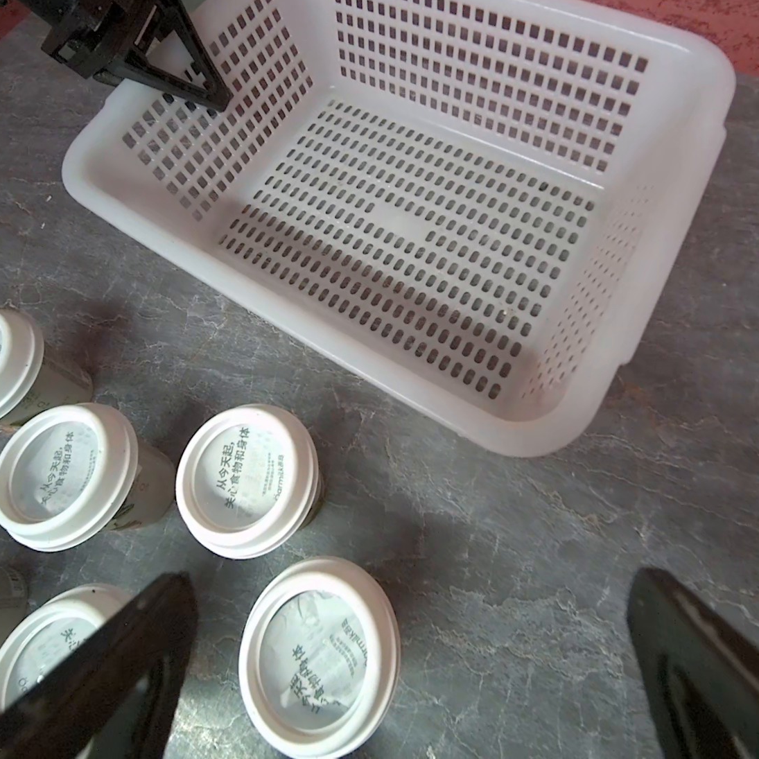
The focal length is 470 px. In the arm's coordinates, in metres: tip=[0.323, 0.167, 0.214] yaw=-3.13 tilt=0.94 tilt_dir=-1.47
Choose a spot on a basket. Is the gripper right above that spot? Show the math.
Basket: pixel (437, 191)
Where the gripper would land: (446, 593)
Offset right in the image ≈ 0.002 m
Offset up in the image ≈ 0.269 m
Image right, in the arm's axes = (cos(yaw), sin(yaw)) = (cos(-3.13), sin(-3.13)) = (-1.000, -0.012)
Image up, in the arm's axes = (-sin(yaw), cos(yaw)) = (0.012, -1.000)
Move = offset right × image right + offset up × image up = 0.002 × (-1.000, -0.012) + 0.269 × (0.012, -1.000) = (0.001, -0.269) m
New position = tip + move = (0.323, 0.167) + (0.001, -0.269) = (0.324, -0.102) m
Length of the move = √(0.001² + (-0.269)²) = 0.269 m
Lined up (within 0.02 m)? 0.269 ≥ 0.02, so no
